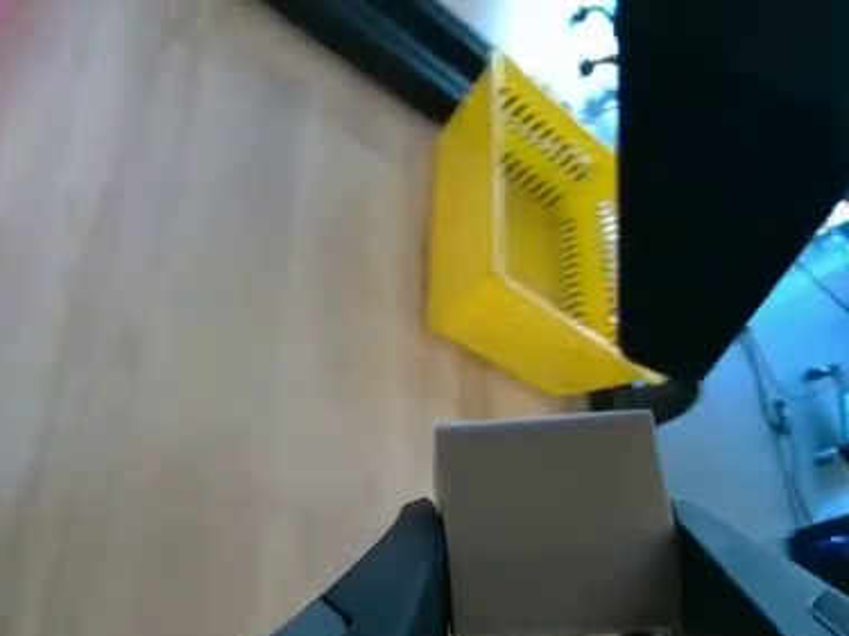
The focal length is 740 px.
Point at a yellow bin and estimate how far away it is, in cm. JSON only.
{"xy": [526, 222], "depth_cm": 42.3}
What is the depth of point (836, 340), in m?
4.08
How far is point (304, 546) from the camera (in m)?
0.24
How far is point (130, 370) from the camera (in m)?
0.22
